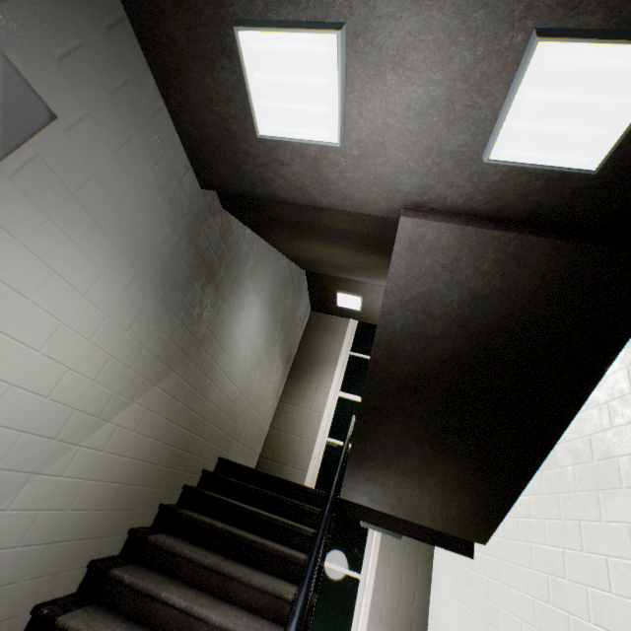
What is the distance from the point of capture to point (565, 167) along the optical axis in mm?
1520

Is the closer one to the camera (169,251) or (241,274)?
(169,251)

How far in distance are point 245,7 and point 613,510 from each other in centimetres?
319

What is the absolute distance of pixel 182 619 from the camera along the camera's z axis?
1.95m

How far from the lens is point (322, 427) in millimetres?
5656

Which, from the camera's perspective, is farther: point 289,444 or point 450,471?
point 289,444

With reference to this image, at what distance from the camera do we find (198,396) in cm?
304

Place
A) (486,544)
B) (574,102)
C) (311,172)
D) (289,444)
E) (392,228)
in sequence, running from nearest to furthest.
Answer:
(574,102), (311,172), (392,228), (486,544), (289,444)

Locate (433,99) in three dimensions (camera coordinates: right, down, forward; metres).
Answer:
(0.55, -1.02, 1.49)

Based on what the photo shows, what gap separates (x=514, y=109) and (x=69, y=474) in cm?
295

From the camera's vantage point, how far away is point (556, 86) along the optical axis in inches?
50.5

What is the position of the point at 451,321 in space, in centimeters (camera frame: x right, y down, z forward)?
(94, 4, 220)

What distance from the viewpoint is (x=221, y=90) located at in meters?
1.74

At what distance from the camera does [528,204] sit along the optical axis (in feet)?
5.83

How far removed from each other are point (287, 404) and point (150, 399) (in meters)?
3.79

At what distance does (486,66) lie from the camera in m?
1.33

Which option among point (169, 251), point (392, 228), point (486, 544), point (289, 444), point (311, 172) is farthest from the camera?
point (289, 444)

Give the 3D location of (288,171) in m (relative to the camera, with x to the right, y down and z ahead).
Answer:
(-0.18, -0.94, 2.05)

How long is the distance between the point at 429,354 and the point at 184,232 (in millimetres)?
2030

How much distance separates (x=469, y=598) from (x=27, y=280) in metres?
4.57

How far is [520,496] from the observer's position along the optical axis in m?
2.74

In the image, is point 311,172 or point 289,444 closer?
point 311,172

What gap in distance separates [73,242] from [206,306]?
1333 millimetres
